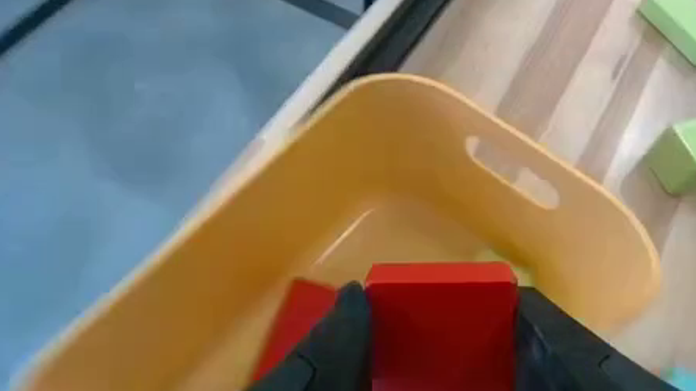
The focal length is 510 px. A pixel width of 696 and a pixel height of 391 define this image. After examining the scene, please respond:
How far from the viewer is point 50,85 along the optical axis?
1378mm

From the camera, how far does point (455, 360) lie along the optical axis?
0.306 ft

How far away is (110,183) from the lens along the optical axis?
1.220m

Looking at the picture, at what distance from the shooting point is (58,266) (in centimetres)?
111.8

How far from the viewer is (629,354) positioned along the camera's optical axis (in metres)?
0.231

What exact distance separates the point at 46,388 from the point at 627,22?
0.381 metres

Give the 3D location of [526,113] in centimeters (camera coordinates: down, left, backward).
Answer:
(-5.0, -10.9, -30.4)

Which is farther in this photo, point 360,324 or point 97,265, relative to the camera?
point 97,265

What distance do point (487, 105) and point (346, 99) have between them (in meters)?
0.132

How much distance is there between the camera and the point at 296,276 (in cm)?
24.1

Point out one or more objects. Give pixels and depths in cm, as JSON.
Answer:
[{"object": "red rectangular wooden block", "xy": [440, 373], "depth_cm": 9.4}]

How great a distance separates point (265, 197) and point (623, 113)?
231mm

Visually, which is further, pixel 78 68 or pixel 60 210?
pixel 78 68

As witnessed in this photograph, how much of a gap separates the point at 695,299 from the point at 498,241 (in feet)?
0.356

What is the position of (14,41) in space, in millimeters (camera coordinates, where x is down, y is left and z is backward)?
(-409, 888, -1451)

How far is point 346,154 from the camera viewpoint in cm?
22.9

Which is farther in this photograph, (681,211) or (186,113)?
(186,113)

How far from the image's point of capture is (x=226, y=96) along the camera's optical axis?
4.395 ft
